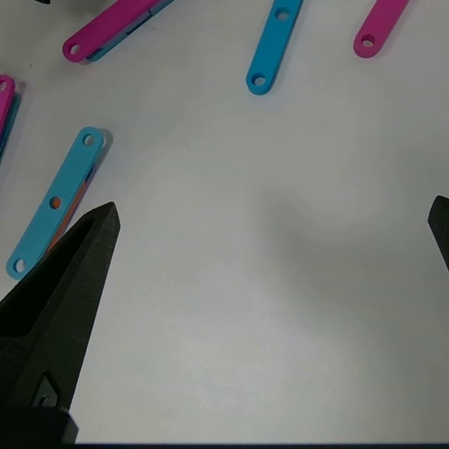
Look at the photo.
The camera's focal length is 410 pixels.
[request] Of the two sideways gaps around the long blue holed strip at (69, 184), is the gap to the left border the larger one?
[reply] no
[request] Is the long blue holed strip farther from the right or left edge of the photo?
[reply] right
